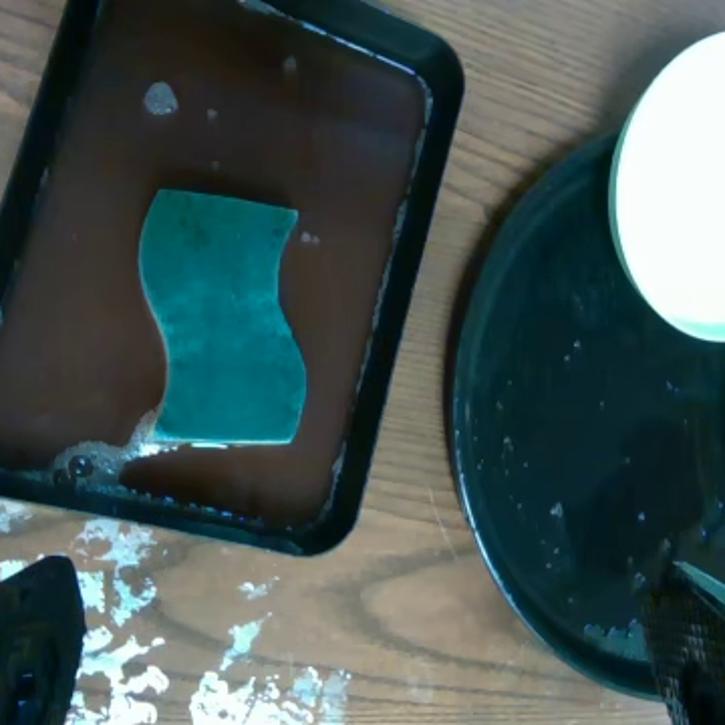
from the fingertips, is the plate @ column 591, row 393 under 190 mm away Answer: No
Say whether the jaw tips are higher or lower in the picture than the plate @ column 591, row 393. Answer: Lower
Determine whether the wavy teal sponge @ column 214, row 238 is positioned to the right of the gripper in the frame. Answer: No
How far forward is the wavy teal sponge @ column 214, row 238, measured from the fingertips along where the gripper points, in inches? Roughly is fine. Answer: 9
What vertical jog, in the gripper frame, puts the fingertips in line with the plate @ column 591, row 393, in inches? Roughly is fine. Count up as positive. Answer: -5
